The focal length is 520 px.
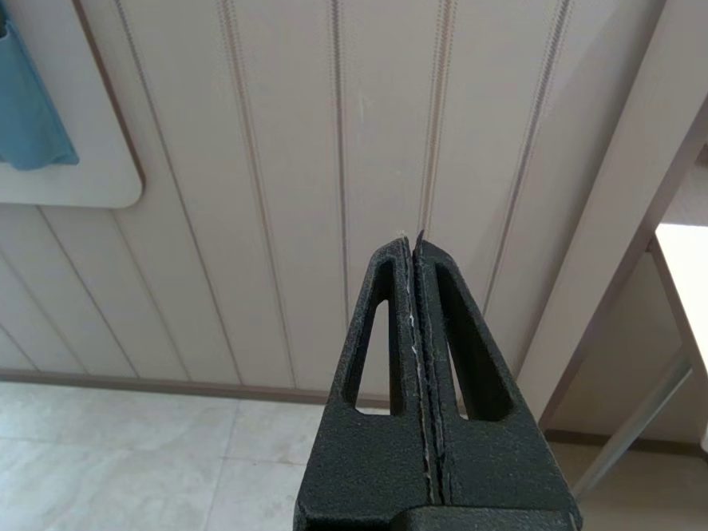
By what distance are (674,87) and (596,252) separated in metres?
0.205

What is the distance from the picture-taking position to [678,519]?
99.2cm

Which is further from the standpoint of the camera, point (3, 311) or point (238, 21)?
point (3, 311)

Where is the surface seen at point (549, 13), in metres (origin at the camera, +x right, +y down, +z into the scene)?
(0.196, -0.252, 0.520)

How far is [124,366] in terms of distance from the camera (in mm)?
1045

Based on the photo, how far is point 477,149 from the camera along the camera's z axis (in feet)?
2.087

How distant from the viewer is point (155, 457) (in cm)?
99.5

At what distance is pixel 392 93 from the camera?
1.953 ft

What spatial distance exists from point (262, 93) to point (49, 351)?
74.8cm

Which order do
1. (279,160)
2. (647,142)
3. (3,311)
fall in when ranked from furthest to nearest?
(3,311)
(279,160)
(647,142)

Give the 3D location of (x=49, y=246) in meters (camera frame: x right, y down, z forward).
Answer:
(-0.473, -0.030, 0.815)

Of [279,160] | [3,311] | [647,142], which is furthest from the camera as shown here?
[3,311]

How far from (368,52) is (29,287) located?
0.707m

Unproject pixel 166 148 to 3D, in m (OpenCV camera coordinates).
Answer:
(-0.238, -0.149, 0.669)

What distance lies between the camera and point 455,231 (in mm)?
734

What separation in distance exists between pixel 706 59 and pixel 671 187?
102mm

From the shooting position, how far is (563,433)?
1082mm

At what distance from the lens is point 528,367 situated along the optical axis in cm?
89.0

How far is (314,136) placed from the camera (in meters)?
0.645

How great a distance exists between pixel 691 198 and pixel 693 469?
2.701 ft

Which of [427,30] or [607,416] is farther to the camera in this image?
[607,416]

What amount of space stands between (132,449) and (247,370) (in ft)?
0.881

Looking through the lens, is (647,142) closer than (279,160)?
Yes
